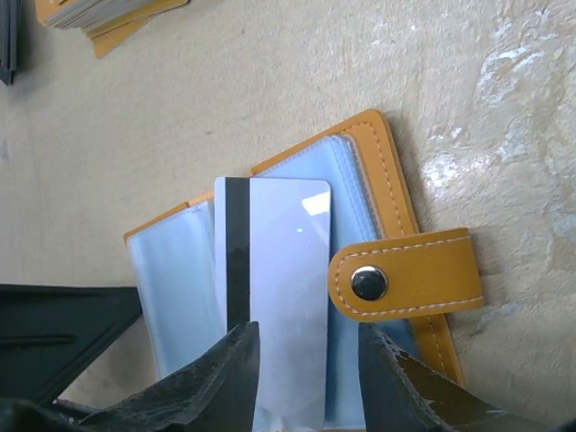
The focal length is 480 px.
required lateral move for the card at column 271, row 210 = Left
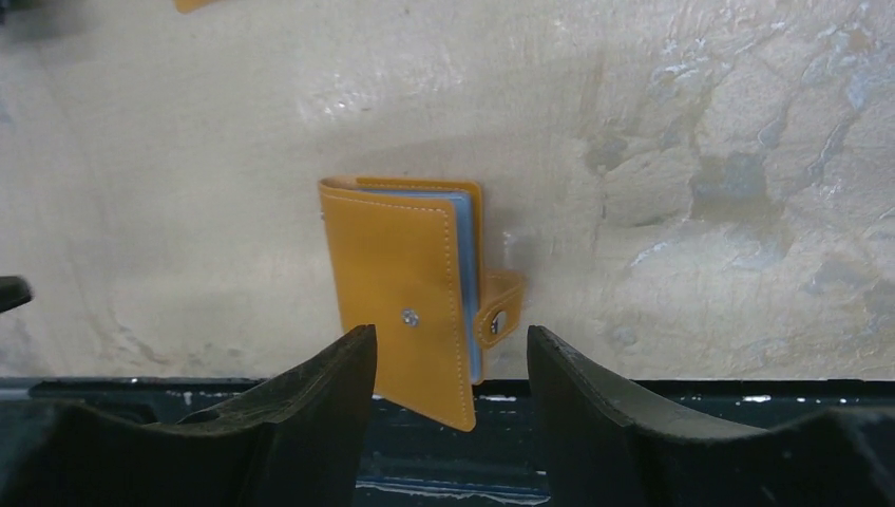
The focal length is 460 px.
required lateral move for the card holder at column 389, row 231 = Left
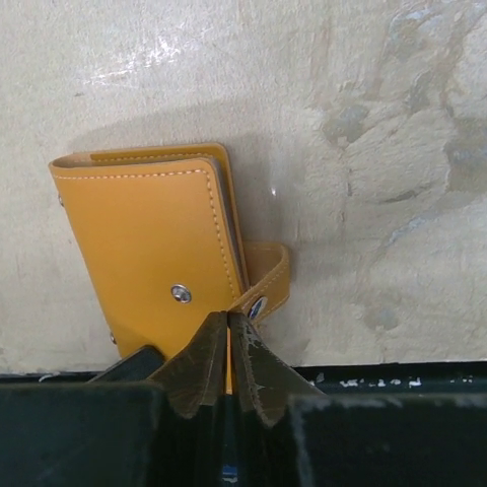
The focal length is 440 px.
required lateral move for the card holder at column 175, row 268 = Left
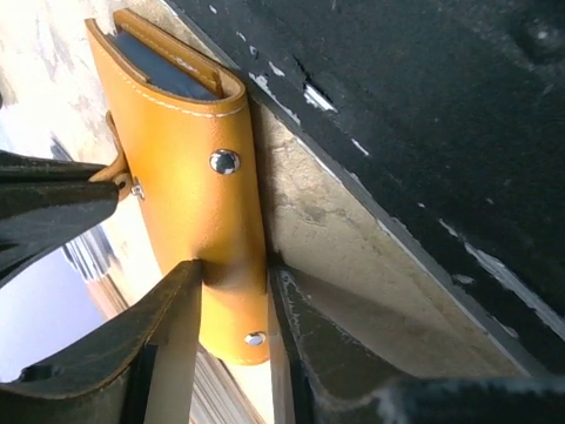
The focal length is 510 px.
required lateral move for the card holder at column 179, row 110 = Left
